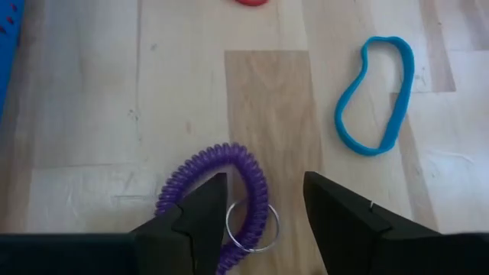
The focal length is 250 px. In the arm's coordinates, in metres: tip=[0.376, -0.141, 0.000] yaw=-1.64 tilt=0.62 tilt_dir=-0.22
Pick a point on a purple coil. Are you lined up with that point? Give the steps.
Purple coil: pixel (223, 155)
Where the gripper would land if lowered vertically: (267, 183)
Gap right in the picture ≈ -0.021 m
Gap up in the picture ≈ 0.013 m
Picture right, in the arm's axes = (cos(yaw), sin(yaw)) = (cos(-1.64), sin(-1.64)) = (-0.069, -0.998)
Picture up, in the arm's axes = (-sin(yaw), cos(yaw)) = (0.998, -0.069)
Move = gap right * picture right + gap up * picture up = -0.021 * (-0.069, -0.998) + 0.013 * (0.998, -0.069) = (0.014, 0.020) m
New position = tip + move = (0.376, -0.141) + (0.014, 0.020) = (0.390, -0.121) m
Length of the move = sqrt(0.014^2 + 0.020^2) = 0.024 m
Lined up (within 0.02 m)? 0.024 >= 0.02, so no
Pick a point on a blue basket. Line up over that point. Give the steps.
Blue basket: pixel (12, 15)
Where the gripper would land if lowered vertically: (267, 183)
Gap right in the picture ≈ -0.115 m
Gap up in the picture ≈ 0.072 m
Picture right, in the arm's axes = (cos(yaw), sin(yaw)) = (cos(-1.64), sin(-1.64)) = (-0.069, -0.998)
Picture up, in the arm's axes = (-sin(yaw), cos(yaw)) = (0.998, -0.069)
Move = gap right * picture right + gap up * picture up = -0.115 * (-0.069, -0.998) + 0.072 * (0.998, -0.069) = (0.080, 0.110) m
New position = tip + move = (0.376, -0.141) + (0.080, 0.110) = (0.456, -0.031) m
Length of the move = sqrt(0.080^2 + 0.110^2) = 0.136 m
Lined up to begin with (within 0.02 m)? 0.136 >= 0.02, so no
